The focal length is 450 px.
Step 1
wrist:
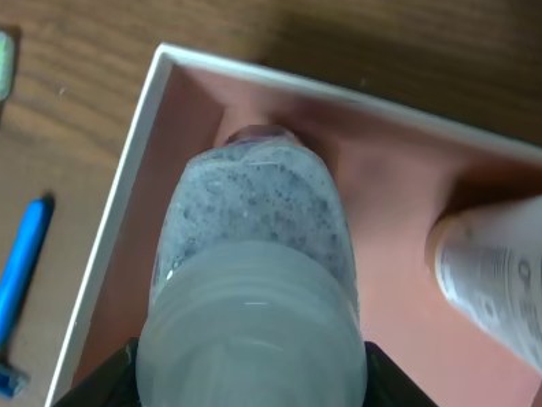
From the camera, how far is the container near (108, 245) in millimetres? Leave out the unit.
151
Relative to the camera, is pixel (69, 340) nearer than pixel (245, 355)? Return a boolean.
False
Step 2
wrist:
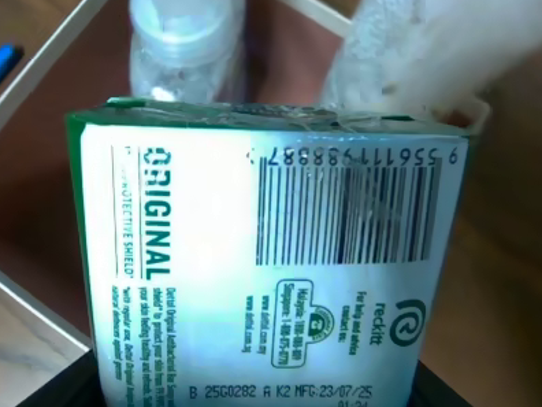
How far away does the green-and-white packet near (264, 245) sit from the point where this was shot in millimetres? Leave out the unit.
62
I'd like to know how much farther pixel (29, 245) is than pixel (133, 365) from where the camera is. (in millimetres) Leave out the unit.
204
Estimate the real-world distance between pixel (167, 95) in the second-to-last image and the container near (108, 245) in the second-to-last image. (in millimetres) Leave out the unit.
57
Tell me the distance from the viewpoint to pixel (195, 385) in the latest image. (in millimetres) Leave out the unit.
67
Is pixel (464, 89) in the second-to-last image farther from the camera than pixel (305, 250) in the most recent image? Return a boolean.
True
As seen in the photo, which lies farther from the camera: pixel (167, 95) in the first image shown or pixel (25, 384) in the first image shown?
pixel (25, 384) in the first image shown
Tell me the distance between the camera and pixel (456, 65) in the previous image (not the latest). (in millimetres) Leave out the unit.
220
